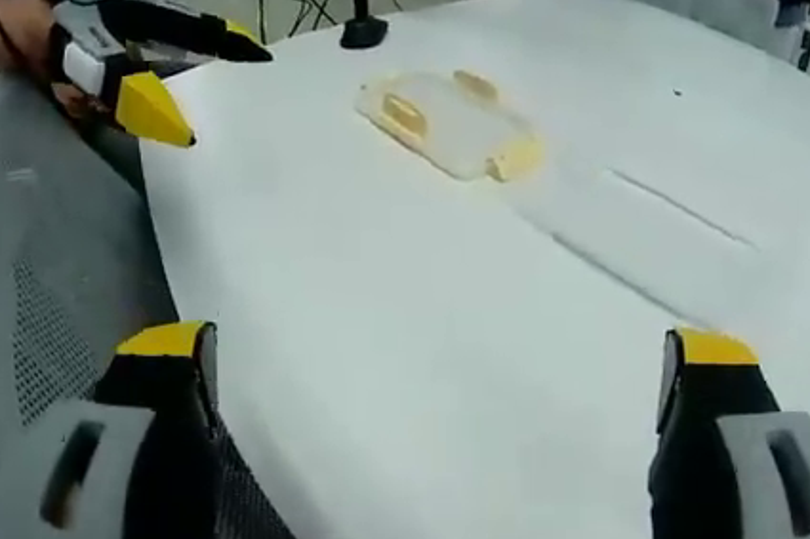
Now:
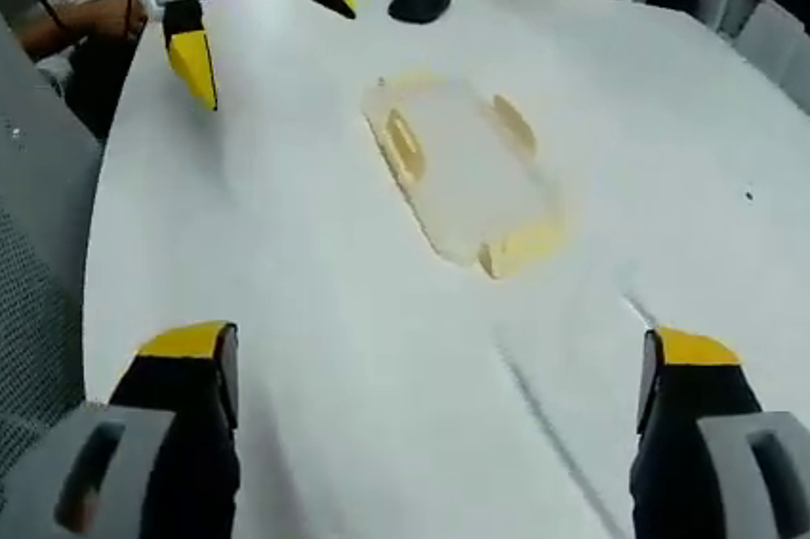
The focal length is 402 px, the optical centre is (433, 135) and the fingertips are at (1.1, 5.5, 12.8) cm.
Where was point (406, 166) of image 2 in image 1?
[410, 129]
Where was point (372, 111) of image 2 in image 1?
[365, 106]
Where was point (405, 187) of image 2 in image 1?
[411, 145]
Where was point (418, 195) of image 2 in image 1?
[426, 145]
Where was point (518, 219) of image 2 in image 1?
[505, 143]
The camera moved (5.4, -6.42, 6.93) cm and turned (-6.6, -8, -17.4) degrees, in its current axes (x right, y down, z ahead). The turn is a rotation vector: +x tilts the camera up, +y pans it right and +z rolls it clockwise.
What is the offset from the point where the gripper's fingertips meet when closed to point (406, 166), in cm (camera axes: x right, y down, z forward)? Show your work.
In image 1: (410, 129)
Lens distortion: small
With the camera's turn undone = (410, 129) rotated by (6.6, 8, 17.4) degrees = (475, 85)
Parallax in y = 85 - 166 = -81 px
Pixels from centre = 85 - 135 = -50 px
Depth = (focal length * move down - pixels from centre * move ahead) / parallax = (402 * (-6.42) - (-50) * 6.93) / (-81) = (-2580.84 - (-346.5)) / (-81) = -2234.34 / (-81) = 27.6 cm
Right of the camera = (x - centre x) * depth / focal length = (406 - 433) * 27.6 / 402 = -1.9 cm
Down from the camera = (y - centre y) * depth / focal length = (166 - 135) * 27.6 / 402 = 2.1 cm
Offset = (right, down, depth) - fingertips = (-1.9, 2.1, 27.6) - (1.1, 5.5, 12.8) = (-3.0, -3.4, 14.8) cm
Between the fingers? no
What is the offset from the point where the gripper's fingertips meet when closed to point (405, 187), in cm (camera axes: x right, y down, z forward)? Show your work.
In image 1: (411, 145)
Lens distortion: small
With the camera's turn undone = (411, 145) rotated by (6.6, 8, 17.4) degrees = (471, 101)
Parallax in y = 101 - 187 = -86 px
Pixels from centre = 101 - 135 = -34 px
Depth = (focal length * move down - pixels from centre * move ahead) / parallax = (402 * (-6.42) - (-34) * 6.93) / (-86) = (-2580.84 - (-235.62)) / (-86) = -2345.22 / (-86) = 27.3 cm
Right of the camera = (x - centre x) * depth / focal length = (405 - 433) * 27.3 / 402 = -1.9 cm
Down from the camera = (y - centre y) * depth / focal length = (187 - 135) * 27.3 / 402 = 3.5 cm
Offset = (right, down, depth) - fingertips = (-1.9, 3.5, 27.3) - (1.1, 5.5, 12.8) = (-3.0, -2.0, 14.5) cm
Between the fingers? no
